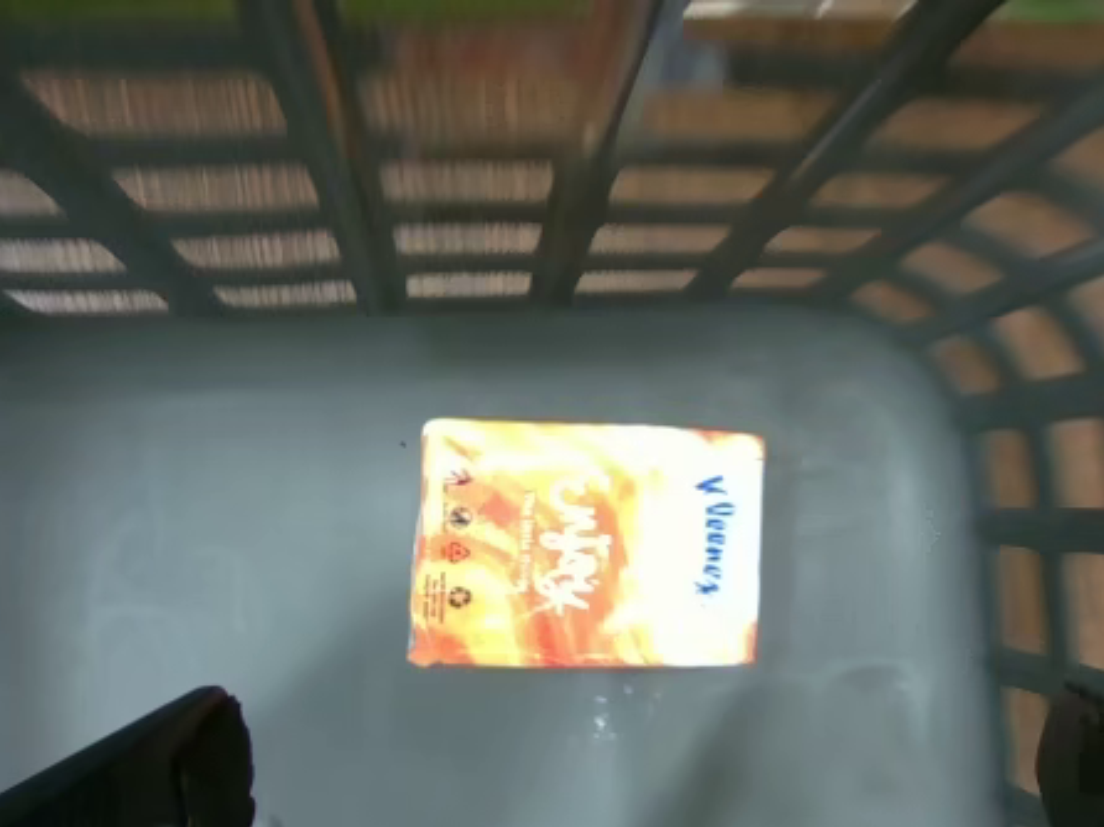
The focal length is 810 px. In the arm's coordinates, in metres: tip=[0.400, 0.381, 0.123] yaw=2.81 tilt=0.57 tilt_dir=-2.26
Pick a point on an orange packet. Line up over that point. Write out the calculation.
Orange packet: at (590, 545)
Spot straight below the gripper: (559, 630)
Offset right in the image ≈ 0.006 m
Offset up in the image ≈ 0.018 m
Image right, in the arm's axes = (cos(yaw), sin(yaw)) = (cos(2.81), sin(2.81)) = (-0.946, 0.326)
Image up, in the arm's axes = (-sin(yaw), cos(yaw)) = (-0.326, -0.946)
Move = offset right × image right + offset up × image up = 0.006 × (-0.946, 0.326) + 0.018 × (-0.326, -0.946) = (-0.012, -0.015) m
Goal = tip + move = (0.400, 0.381) + (-0.012, -0.015) = (0.388, 0.366) m
Length of the move = √((-0.012)² + (-0.015)²) = 0.019 m
Lined up to begin with (within 0.02 m)? 0.019 < 0.02, so yes
